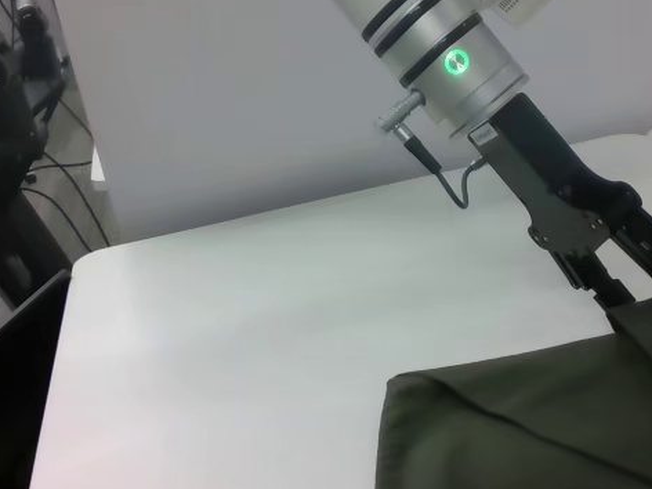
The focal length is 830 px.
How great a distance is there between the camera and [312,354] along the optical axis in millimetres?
595

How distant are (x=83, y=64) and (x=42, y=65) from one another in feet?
4.826

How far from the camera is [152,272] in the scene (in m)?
0.771

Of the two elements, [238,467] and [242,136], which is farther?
[242,136]

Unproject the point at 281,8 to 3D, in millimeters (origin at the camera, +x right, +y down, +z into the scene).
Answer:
(-43, -226, 800)

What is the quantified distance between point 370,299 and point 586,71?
39.6 centimetres

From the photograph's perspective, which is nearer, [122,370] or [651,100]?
[122,370]

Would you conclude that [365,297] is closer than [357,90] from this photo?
Yes

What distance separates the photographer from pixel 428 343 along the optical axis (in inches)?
22.91

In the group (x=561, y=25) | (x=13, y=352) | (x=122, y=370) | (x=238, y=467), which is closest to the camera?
(x=238, y=467)

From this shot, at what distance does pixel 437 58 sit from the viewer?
1.745 ft

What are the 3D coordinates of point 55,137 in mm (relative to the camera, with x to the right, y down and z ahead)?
(-706, -280, 2200)

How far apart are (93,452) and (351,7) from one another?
0.328 metres

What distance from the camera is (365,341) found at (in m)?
0.596

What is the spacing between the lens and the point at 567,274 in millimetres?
582

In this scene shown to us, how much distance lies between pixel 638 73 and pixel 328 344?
504mm

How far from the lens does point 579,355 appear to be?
0.519m

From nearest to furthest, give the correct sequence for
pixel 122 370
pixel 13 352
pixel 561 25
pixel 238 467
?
1. pixel 238 467
2. pixel 122 370
3. pixel 13 352
4. pixel 561 25

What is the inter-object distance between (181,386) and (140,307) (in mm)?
143

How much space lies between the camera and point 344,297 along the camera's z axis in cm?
66.3

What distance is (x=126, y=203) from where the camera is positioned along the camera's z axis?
866 mm

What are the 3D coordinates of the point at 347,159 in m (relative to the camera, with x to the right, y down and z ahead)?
(0.023, -0.090, 0.880)

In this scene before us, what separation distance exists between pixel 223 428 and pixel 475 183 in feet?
1.369
